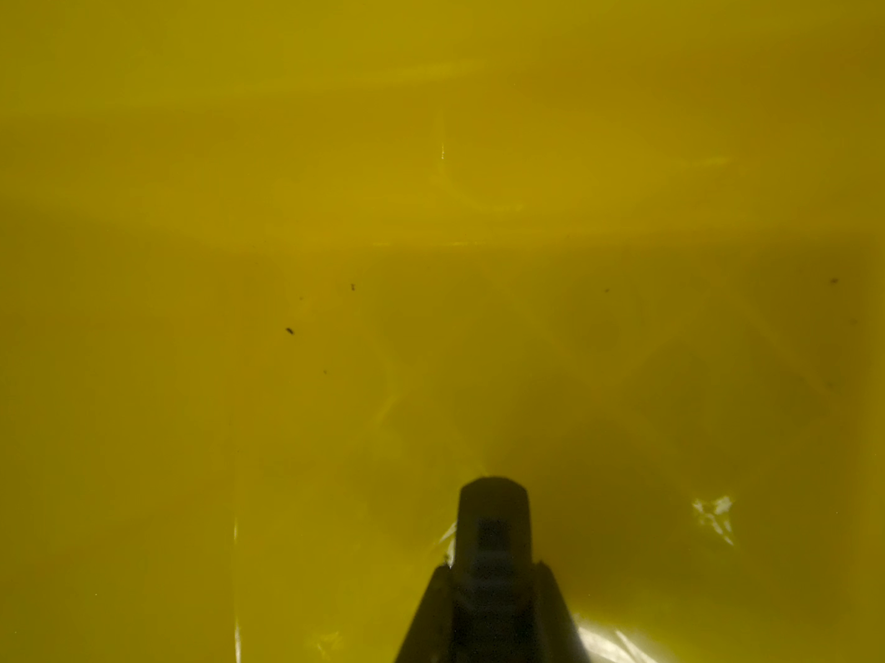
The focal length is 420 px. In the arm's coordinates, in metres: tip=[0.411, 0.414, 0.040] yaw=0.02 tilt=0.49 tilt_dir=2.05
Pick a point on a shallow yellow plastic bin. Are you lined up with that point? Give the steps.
Shallow yellow plastic bin: pixel (677, 251)
Going straight down, the gripper lands at: (492, 587)
Gap right in the image: about 0.040 m
Gap up in the image: about 0.070 m
Image right, in the arm's axes = (cos(yaw), sin(yaw)) = (cos(0.02), sin(0.02)) = (1.000, 0.020)
Image up, in the arm's axes = (-sin(yaw), cos(yaw)) = (-0.020, 1.000)
Move = gap right * image right + gap up * image up = 0.040 * (1.000, 0.020) + 0.070 * (-0.020, 1.000) = (0.039, 0.071) m
Goal = tip + move = (0.411, 0.414) + (0.039, 0.071) = (0.450, 0.485) m
Distance to move = sqrt(0.039^2 + 0.071^2) = 0.081 m
Lined up (within 0.02 m)? 0.081 >= 0.02, so no
